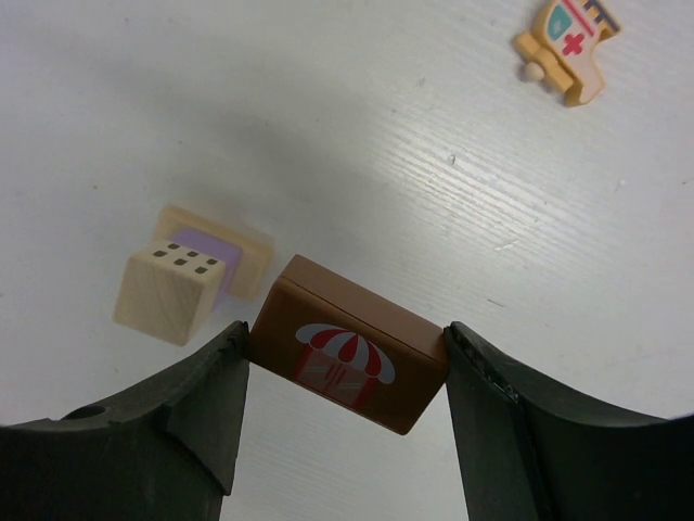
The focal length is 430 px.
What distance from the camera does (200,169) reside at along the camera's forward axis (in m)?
0.22

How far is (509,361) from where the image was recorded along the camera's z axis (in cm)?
10.4

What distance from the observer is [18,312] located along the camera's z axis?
0.24 metres

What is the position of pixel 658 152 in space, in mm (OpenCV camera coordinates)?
(155, -56, 214)

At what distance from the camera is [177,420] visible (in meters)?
0.08

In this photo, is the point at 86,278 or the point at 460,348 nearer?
the point at 460,348

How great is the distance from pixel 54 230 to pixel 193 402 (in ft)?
0.64

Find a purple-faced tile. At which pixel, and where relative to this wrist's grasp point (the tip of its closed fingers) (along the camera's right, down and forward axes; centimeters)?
(211, 248), offset (-6.3, -3.0, 4.9)

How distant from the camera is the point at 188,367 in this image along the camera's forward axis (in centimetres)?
10.1

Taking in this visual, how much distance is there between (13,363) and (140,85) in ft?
0.59

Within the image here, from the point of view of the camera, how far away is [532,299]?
0.23 metres

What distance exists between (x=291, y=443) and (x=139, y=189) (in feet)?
0.56

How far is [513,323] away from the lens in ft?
0.78

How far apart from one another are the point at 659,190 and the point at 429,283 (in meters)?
0.13

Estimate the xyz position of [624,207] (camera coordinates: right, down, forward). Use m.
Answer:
(0.142, -0.029, 0.221)

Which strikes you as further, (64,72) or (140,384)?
(64,72)

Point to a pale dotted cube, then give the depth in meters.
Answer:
(171, 288), 0.161 meters

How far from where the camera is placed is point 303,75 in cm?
20.8

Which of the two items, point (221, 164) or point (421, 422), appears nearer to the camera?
point (221, 164)
